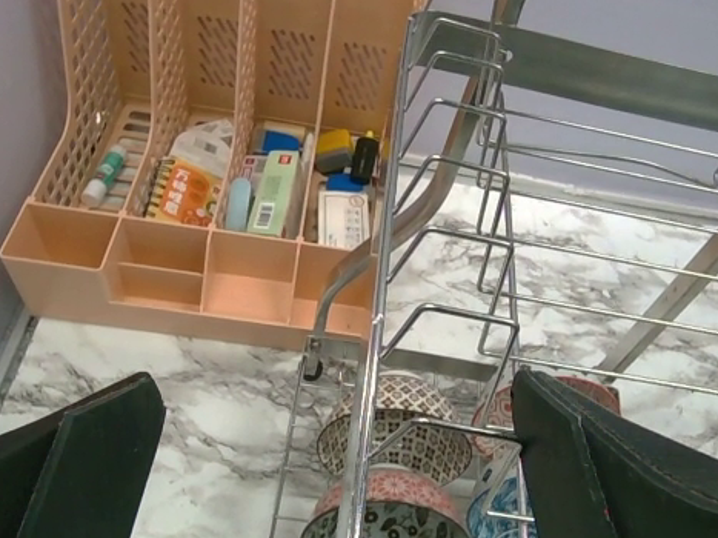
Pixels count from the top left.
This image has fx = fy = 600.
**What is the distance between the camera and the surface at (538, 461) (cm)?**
13 cm.

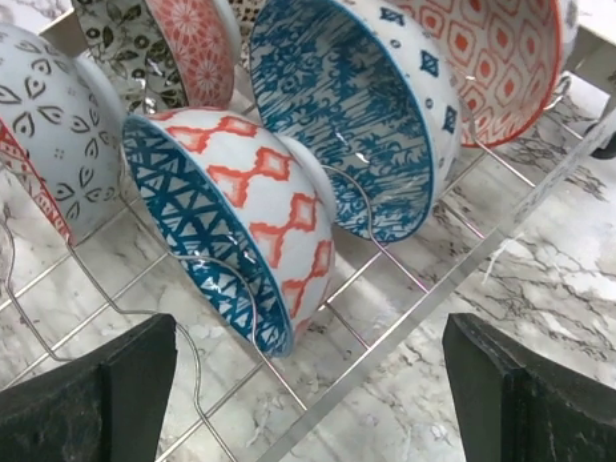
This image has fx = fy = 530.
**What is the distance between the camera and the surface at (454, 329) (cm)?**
14 cm.

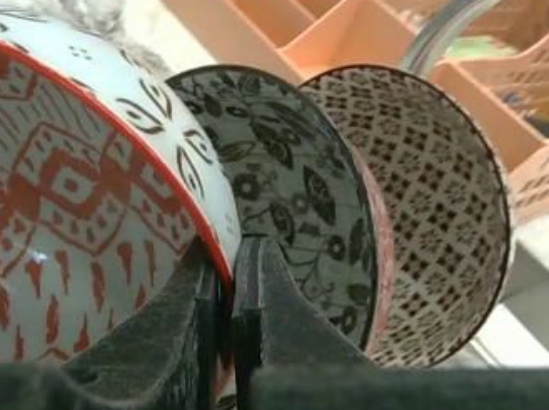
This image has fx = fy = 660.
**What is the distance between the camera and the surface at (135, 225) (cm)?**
16 cm.

